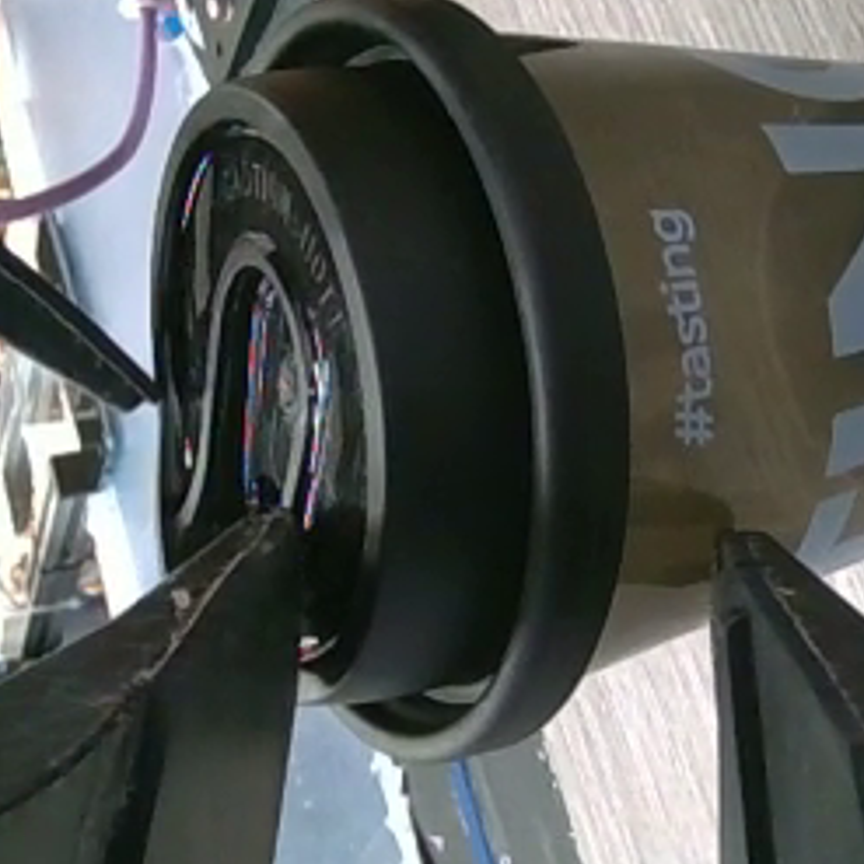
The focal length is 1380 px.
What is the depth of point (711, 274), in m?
0.14
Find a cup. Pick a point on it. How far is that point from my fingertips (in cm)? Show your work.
Where the fingertips would meet: pixel (507, 559), depth ≈ 14.9 cm
Cup: pixel (522, 309), depth ≈ 12.7 cm
Forward = object depth - fingertip depth = 12.7 - 14.9 = -2.2 cm
Right of the fingertips ≈ 0.2 cm
Down from the fingertips ≈ -2.6 cm
Total distance = sqrt(forward^2 + right^2 + down^2) = sqrt((-2.2)^2 + 0.2^2 + (-2.6)^2) = 3.4 cm
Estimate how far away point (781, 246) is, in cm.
14.5
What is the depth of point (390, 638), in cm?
13.5
